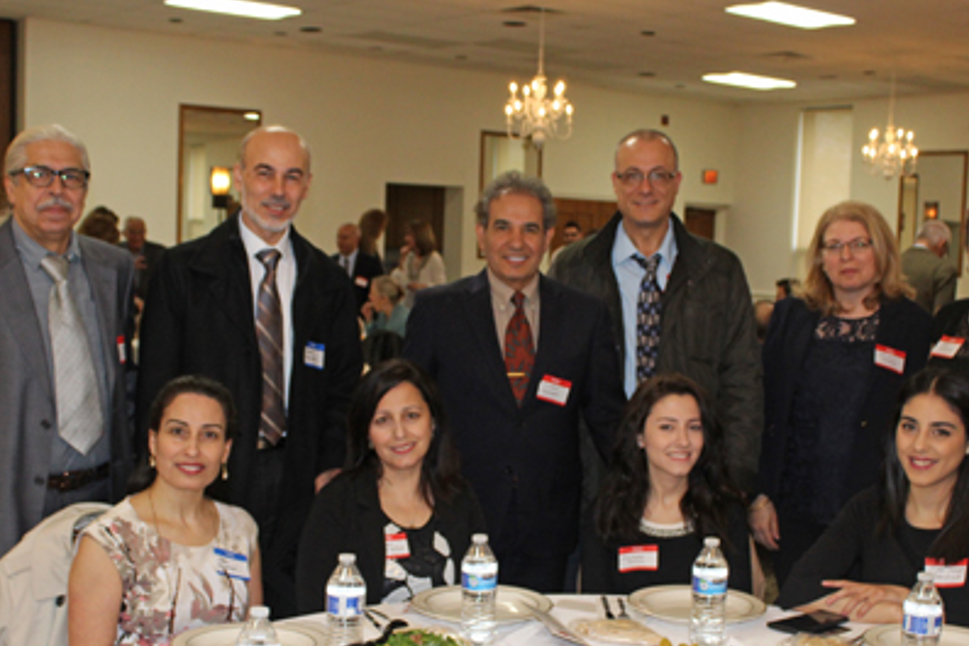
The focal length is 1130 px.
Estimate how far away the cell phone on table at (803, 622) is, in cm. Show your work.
Opposite edges: (767, 622), (847, 622)
Actual size ≈ 17.2 cm
Size in the image = 847 - 767 = 80 px
Distance from the camera = focal length · actual size / size in the image = 1130 · 17.2 / 80 = 242.9 cm
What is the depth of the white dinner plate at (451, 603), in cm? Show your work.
Opposite edges: (409, 605), (552, 605)
Actual size ≈ 32.3 cm
Size in the image = 552 - 409 = 143 px
Distance from the camera = focal length · actual size / size in the image = 1130 · 32.3 / 143 = 255.2 cm
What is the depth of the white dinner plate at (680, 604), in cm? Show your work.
Opposite edges: (628, 603), (765, 603)
Actual size ≈ 31.7 cm
Size in the image = 765 - 628 = 137 px
Distance from the camera = focal length · actual size / size in the image = 1130 · 31.7 / 137 = 261.5 cm
